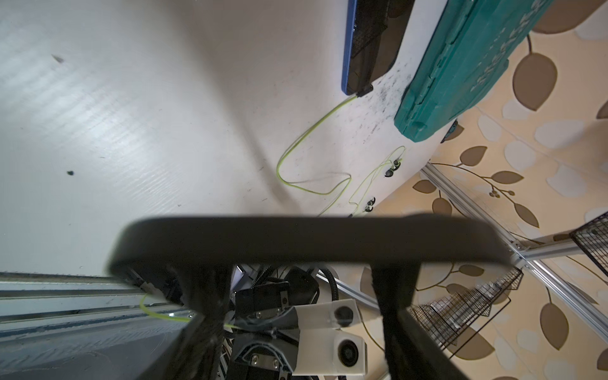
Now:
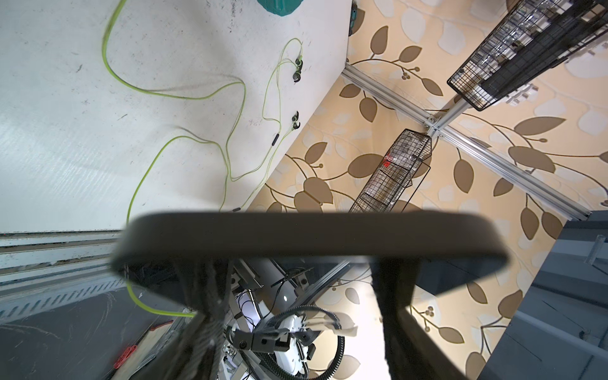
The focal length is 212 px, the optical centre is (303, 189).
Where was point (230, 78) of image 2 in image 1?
[345, 175]
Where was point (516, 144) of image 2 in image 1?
out of view
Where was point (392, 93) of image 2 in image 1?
[472, 203]
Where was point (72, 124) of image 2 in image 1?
[232, 205]
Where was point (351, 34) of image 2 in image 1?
[442, 142]
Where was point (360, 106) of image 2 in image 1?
[433, 204]
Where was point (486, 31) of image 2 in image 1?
out of view
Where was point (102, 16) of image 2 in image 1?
[295, 137]
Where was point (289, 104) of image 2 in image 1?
[372, 192]
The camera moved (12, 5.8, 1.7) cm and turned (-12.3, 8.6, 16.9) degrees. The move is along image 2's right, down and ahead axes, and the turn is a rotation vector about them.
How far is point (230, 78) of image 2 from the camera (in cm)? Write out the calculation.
Same point in image 1: (345, 175)
Lens distortion: small, but non-square pixels can throw off triangulation
Depth by eye ≈ 36.4 cm
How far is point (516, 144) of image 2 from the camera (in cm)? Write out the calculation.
Same point in image 1: out of view, so can't triangulate
Depth by eye ≈ 65.7 cm
